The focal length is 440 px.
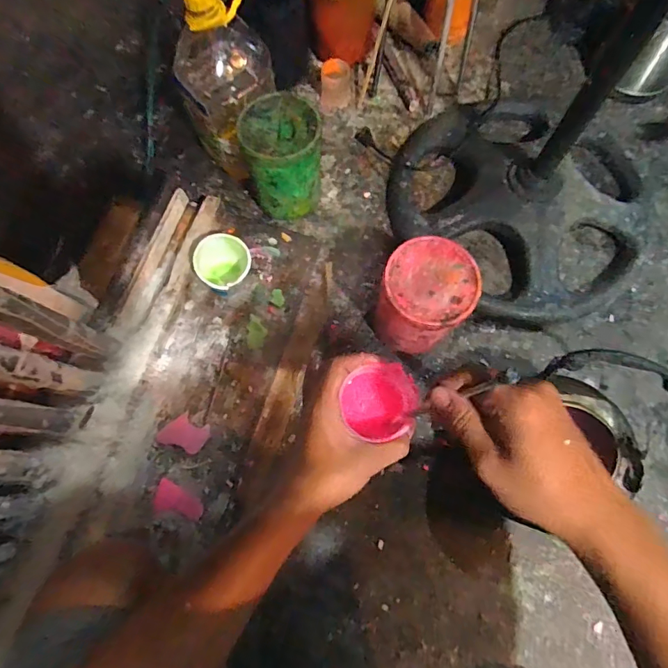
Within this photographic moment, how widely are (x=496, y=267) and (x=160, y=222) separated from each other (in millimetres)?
617

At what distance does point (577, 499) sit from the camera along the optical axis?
29.0cm

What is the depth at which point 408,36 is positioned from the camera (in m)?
0.929

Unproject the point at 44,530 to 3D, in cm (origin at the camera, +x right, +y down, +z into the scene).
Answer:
(-40.8, 27.6, 61.6)

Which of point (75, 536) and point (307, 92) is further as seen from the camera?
point (307, 92)

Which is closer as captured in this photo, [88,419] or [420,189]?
[88,419]

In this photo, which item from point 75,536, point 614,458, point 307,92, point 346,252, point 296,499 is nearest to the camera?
point 296,499

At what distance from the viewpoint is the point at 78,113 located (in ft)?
3.158

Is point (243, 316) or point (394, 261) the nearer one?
point (394, 261)

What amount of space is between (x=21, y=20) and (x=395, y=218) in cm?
108.5

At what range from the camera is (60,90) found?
3.184ft

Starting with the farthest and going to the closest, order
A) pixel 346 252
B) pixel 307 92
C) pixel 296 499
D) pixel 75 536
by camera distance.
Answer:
pixel 307 92 > pixel 346 252 > pixel 75 536 > pixel 296 499

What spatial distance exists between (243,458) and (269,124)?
535 millimetres

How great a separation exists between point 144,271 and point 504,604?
2.562 ft

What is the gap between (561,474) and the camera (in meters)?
0.292

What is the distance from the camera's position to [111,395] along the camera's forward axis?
664 mm

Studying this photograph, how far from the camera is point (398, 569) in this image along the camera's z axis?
0.677 meters

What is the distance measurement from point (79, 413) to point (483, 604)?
2.143 feet

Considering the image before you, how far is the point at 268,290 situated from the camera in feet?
2.559

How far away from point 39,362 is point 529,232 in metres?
0.768

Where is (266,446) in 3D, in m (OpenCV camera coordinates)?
(-0.113, 0.184, 0.725)

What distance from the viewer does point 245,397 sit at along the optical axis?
722 millimetres

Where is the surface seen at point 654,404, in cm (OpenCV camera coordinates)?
(52.9, 11.5, 74.0)
